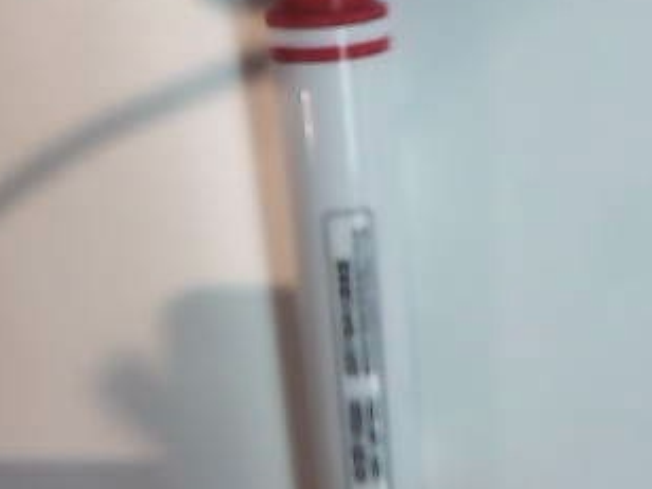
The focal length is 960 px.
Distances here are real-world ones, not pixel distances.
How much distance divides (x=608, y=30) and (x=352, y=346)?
5.5 centimetres

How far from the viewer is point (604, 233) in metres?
0.14

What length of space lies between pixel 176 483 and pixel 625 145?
0.09m

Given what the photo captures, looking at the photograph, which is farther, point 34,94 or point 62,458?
point 62,458

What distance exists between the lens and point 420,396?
152 mm

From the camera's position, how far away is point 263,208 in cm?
14.0

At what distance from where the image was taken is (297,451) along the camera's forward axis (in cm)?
15.7

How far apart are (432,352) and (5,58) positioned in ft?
0.25

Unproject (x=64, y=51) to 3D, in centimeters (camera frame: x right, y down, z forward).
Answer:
(-3.6, -2.6, 13.4)

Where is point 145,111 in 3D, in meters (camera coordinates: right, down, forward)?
(-0.025, -0.019, 0.136)

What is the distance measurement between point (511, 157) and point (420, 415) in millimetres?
45

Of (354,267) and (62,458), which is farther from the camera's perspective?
(62,458)

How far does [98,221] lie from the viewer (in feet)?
0.47

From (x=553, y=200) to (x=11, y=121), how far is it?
78mm

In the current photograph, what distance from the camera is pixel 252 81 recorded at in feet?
0.43

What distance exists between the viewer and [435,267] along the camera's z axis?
0.468 feet

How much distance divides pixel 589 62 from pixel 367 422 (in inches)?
2.32

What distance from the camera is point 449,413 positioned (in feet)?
0.50

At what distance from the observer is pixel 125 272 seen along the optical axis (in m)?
0.15

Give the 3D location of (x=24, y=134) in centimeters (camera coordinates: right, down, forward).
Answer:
(-4.2, -1.6, 13.9)

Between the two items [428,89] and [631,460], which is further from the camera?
[631,460]
